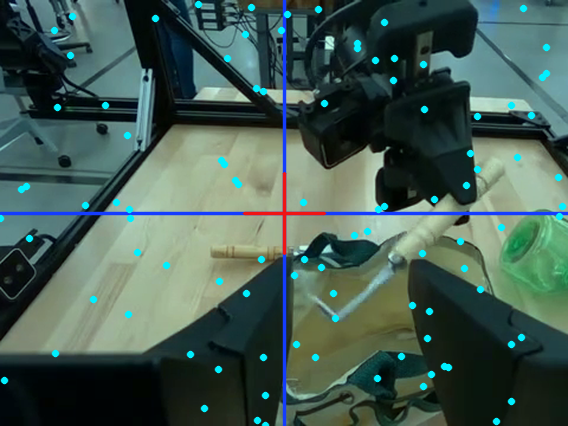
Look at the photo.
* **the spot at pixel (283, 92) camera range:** 86.5 cm
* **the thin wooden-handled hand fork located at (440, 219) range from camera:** 23.5 cm
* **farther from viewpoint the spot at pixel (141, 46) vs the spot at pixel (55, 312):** the spot at pixel (141, 46)
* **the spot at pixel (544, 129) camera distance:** 66.3 cm
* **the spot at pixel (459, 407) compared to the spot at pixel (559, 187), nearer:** the spot at pixel (459, 407)
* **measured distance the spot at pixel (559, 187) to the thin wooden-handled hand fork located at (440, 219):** 46.7 cm
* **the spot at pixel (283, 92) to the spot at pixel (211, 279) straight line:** 54.2 cm
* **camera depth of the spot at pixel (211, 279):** 45.6 cm
